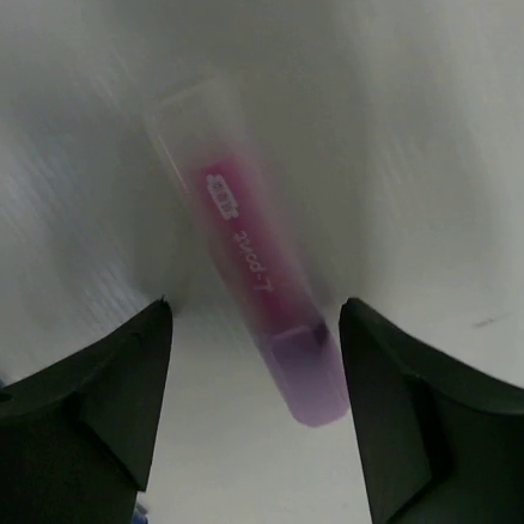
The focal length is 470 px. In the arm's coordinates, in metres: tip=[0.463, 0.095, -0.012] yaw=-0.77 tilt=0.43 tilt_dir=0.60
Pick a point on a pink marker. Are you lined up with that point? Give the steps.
Pink marker: pixel (244, 274)
Spot straight below the gripper: (253, 311)
Error right in the picture ≈ -0.002 m
Error up in the picture ≈ 0.016 m
Picture right, in the arm's axes = (cos(yaw), sin(yaw)) = (cos(-0.77), sin(-0.77)) = (0.718, -0.696)
Picture up, in the arm's axes = (-sin(yaw), cos(yaw)) = (0.696, 0.718)
Move = error right * picture right + error up * picture up = -0.002 * (0.718, -0.696) + 0.016 * (0.696, 0.718) = (0.010, 0.013) m
Goal = tip + move = (0.463, 0.095) + (0.010, 0.013) = (0.473, 0.108) m
Distance to move = sqrt(0.010^2 + 0.013^2) = 0.016 m
Lined up (within 0.02 m)? 0.016 < 0.02, so yes
